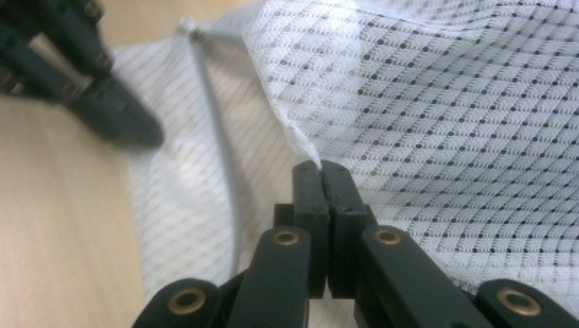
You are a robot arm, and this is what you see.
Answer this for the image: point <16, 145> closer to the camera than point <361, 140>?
no
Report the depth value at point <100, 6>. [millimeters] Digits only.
149
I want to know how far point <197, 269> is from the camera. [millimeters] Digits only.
155
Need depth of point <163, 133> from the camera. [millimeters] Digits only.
181
